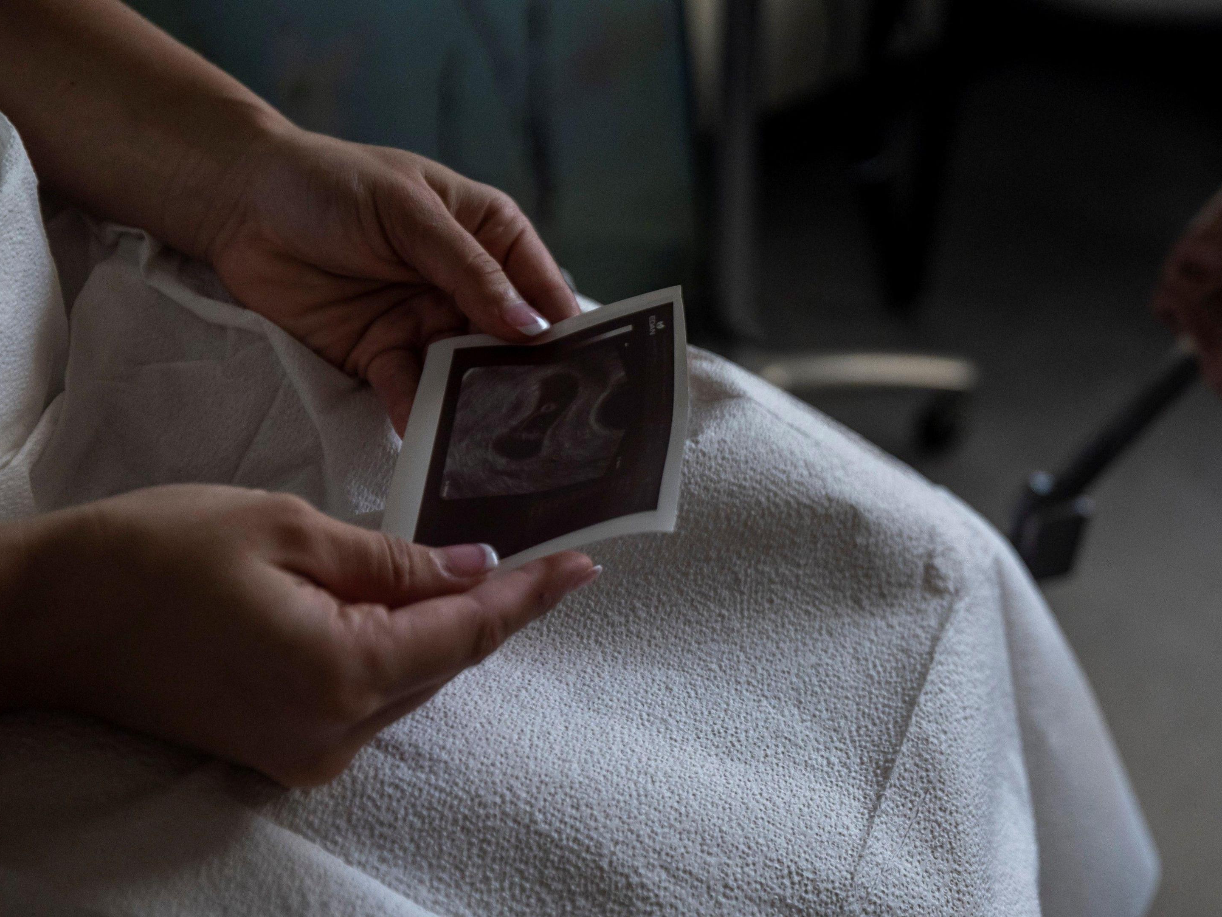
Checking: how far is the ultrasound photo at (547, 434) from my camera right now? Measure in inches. approximately 15.3in
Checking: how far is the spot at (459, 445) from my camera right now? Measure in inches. approximately 15.1in
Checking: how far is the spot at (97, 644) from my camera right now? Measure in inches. approximately 11.9in
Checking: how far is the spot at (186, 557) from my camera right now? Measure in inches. approximately 11.7in
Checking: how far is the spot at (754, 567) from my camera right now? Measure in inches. approximately 15.1in
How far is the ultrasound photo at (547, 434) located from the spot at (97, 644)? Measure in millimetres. approximately 137mm
